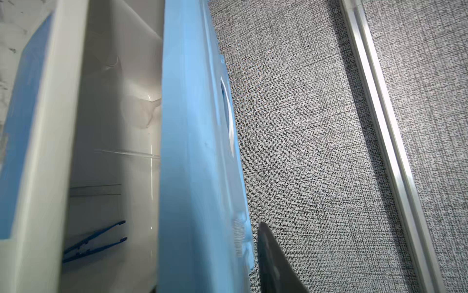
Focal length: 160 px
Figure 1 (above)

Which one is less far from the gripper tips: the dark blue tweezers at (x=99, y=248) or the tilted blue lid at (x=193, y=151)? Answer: the tilted blue lid
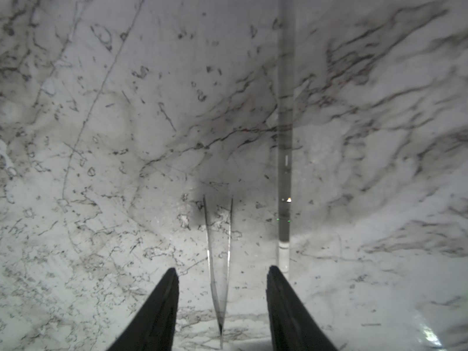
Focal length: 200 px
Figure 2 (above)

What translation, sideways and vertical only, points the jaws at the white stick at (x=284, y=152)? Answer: 1.2 inches right and 2.1 inches up
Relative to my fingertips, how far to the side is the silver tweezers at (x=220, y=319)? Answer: 0.1 inches right
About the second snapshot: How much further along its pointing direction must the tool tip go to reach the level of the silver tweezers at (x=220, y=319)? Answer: approx. 0.7 inches
